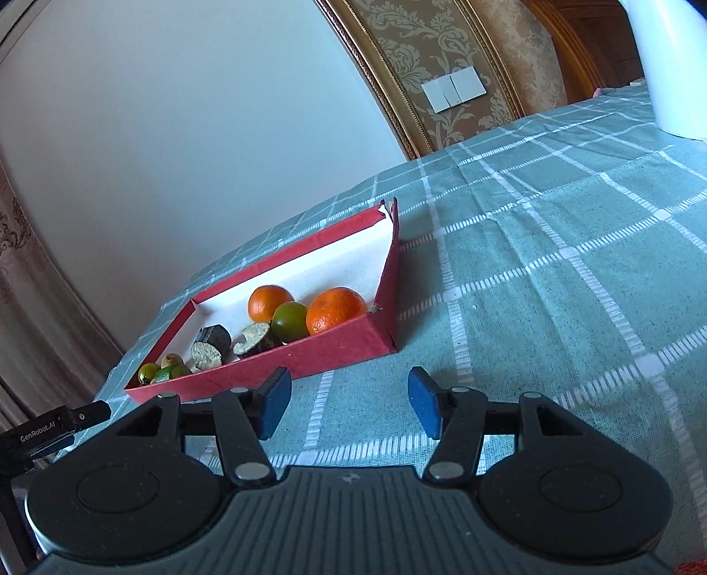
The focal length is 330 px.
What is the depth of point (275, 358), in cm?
21.5
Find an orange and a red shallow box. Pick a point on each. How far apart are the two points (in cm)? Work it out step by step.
Orange: pixel (335, 306), depth ≈ 22.3 cm
Red shallow box: pixel (354, 252), depth ≈ 35.9 cm
Gap across the image ≈ 5.6 cm
Depth gap = 35.9 − 22.3 = 13.6 cm
Total distance = √(gap across the image² + depth gap²) = √(5.6² + 13.6²) = 14.7 cm
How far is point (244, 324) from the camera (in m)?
0.357
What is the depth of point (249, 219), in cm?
93.5
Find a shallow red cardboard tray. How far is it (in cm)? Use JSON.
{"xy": [366, 336], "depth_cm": 19.8}
